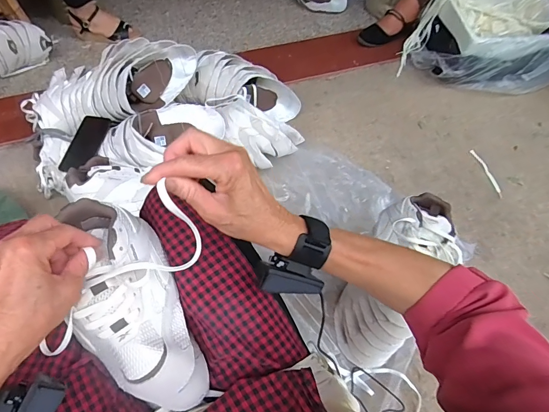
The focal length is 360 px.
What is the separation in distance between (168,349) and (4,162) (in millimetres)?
858

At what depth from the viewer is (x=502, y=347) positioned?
0.31 m

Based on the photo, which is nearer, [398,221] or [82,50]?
[398,221]

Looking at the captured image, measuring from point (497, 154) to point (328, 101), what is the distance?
51.2 cm

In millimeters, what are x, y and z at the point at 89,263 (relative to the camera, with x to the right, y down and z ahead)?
(-180, 56, 326)

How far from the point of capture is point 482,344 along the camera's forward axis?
0.31m

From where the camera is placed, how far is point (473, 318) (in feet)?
1.09

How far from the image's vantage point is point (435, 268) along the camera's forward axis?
1.219 feet

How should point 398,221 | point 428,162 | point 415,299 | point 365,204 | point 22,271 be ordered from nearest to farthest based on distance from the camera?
1. point 22,271
2. point 415,299
3. point 398,221
4. point 365,204
5. point 428,162

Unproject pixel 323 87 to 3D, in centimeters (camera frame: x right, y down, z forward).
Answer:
(15.0, -38.0, 116.7)

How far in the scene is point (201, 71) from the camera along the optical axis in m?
0.96

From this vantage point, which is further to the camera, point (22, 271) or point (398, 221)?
point (398, 221)

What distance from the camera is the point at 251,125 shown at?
34.58 inches

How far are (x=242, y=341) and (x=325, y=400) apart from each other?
0.10 m

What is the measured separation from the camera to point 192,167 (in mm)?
310

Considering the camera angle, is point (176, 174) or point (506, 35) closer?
point (176, 174)

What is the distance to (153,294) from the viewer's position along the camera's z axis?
0.37 meters

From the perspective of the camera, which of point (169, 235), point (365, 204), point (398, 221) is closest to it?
point (169, 235)

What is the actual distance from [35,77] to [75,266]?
1.05 m

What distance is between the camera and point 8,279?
254 millimetres

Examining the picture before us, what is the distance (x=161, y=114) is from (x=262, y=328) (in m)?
0.64

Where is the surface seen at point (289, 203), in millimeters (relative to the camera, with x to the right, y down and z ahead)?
(34, -7, 938)

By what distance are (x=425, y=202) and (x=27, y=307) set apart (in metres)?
0.67
